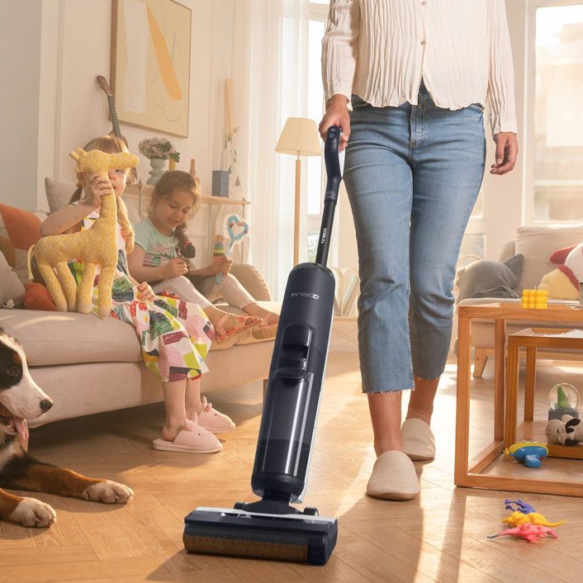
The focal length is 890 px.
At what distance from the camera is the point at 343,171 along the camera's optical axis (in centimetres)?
195

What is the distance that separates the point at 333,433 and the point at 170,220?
0.91 metres

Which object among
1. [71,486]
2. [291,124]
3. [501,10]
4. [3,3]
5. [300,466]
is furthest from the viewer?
[291,124]

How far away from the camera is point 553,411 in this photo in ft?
8.38

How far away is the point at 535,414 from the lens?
320 cm

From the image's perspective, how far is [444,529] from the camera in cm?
163

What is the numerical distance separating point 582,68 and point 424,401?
441cm

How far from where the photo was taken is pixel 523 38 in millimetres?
6010

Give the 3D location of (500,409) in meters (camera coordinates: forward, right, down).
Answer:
(2.51, 0.59, 0.33)

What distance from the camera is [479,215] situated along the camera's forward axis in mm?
6108

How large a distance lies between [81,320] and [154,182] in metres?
2.66

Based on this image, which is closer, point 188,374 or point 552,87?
point 188,374

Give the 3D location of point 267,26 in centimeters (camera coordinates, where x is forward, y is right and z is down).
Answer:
(577, -16, -171)

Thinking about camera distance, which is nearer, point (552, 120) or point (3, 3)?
point (3, 3)

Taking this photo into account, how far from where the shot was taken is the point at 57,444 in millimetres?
2418

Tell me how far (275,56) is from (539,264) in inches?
86.7

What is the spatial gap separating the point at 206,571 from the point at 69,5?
3.65 metres

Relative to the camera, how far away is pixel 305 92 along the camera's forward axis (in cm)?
593

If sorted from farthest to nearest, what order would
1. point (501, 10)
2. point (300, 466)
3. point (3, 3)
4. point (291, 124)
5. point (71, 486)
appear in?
point (291, 124) → point (3, 3) → point (501, 10) → point (71, 486) → point (300, 466)

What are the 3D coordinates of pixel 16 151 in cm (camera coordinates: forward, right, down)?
(422, -131, -67)

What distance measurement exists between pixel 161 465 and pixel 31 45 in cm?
270

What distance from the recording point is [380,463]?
1883mm
